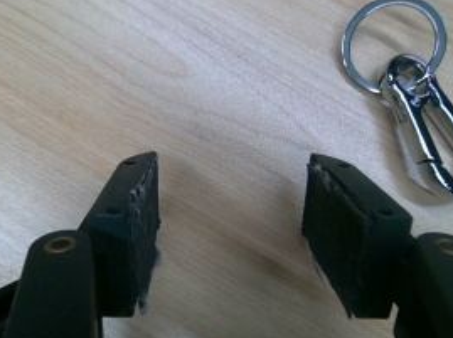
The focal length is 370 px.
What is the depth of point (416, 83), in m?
0.112
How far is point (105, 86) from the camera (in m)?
0.117
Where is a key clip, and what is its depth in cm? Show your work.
Pixel: (408, 86)
Endpoints: (378, 0), (445, 195)
Apparent size = √((445 - 378)² + (195 - 0)²) = 206 px
Physical size ≈ 6.3 cm
Distance = focal length × physical size / apparent size = 370 × 6.3 / 206 = 11.3 cm
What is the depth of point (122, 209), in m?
0.070
